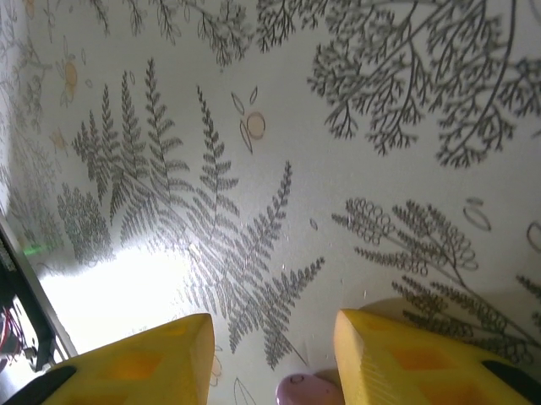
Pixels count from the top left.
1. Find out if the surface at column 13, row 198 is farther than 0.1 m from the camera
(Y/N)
Y
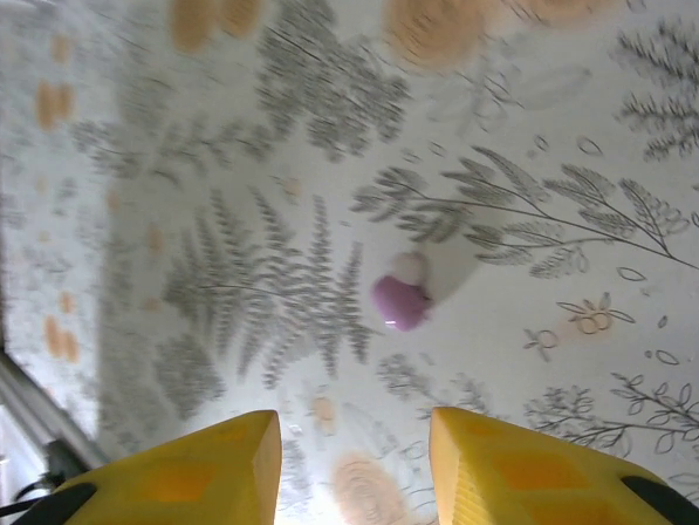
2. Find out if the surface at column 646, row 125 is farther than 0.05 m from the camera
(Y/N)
Y
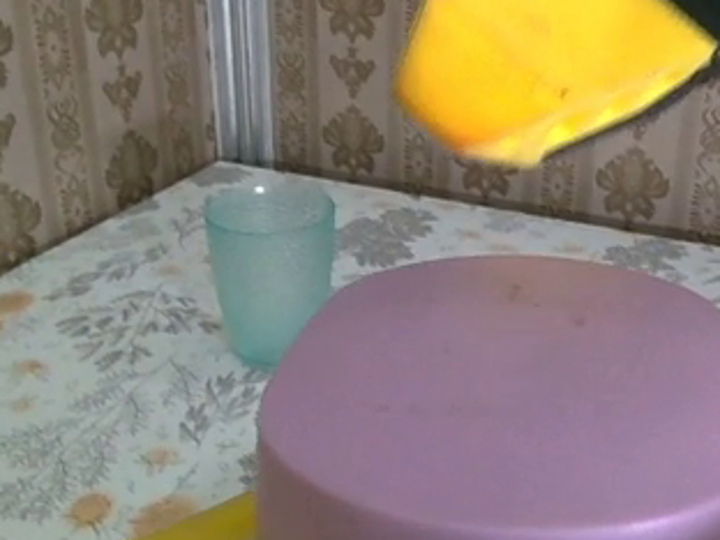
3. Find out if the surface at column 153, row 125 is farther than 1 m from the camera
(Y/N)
N
